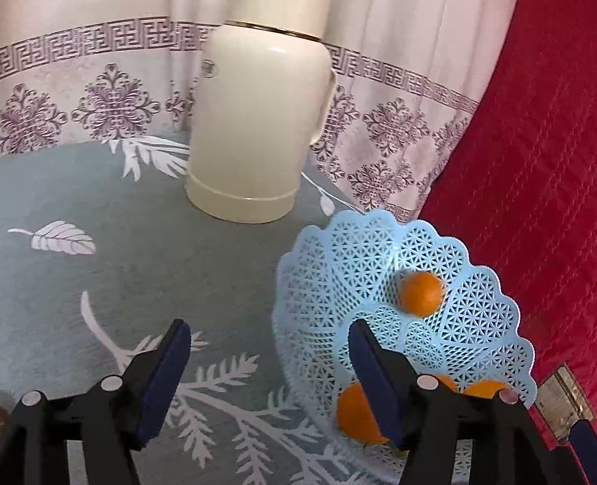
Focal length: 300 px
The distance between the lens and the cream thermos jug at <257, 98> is 9 inches.
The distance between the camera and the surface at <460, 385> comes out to 8 inches.
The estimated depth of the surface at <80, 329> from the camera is 6 inches.
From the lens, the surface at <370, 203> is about 30 inches away.
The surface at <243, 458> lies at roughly 5 inches from the camera.
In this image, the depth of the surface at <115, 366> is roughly 6 inches.
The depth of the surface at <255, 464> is 5 inches.
